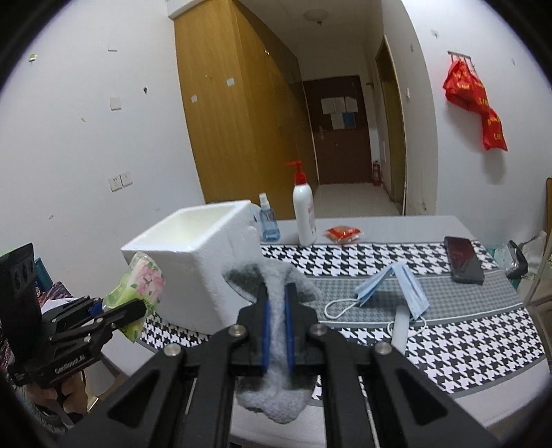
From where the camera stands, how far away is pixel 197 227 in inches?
16.11

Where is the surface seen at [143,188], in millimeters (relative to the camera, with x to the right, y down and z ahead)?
(-900, -314, 1202)

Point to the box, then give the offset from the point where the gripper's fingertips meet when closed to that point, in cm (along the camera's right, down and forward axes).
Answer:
(207, 248), offset (-8.4, -2.0, 11.8)

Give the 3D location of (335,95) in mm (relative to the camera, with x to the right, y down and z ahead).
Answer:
(1071, -2500, 3094)

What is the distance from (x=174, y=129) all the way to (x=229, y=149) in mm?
504

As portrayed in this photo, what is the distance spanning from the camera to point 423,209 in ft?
4.54

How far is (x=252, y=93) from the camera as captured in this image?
1.40 metres

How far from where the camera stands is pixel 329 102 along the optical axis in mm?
3188

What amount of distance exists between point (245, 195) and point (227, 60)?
1151 mm

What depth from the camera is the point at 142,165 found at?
1.18m

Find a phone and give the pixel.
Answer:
(462, 258)

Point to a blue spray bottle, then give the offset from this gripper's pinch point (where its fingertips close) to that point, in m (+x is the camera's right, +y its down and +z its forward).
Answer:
(268,221), offset (-0.021, -0.072, 0.425)

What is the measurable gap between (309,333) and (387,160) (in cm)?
328.1

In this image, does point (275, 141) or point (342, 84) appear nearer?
point (275, 141)

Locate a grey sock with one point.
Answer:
[276, 324]

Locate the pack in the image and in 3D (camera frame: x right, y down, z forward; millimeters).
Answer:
(138,283), at (-129, 45, 164)

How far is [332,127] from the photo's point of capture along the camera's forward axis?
3.41 metres

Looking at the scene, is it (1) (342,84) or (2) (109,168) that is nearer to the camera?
(2) (109,168)

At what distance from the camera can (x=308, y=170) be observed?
10.540ft

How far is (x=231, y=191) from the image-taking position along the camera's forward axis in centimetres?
171.6

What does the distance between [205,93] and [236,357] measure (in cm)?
183.1

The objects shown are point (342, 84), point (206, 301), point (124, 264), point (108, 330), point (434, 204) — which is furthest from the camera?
point (342, 84)

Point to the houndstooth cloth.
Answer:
(449, 338)
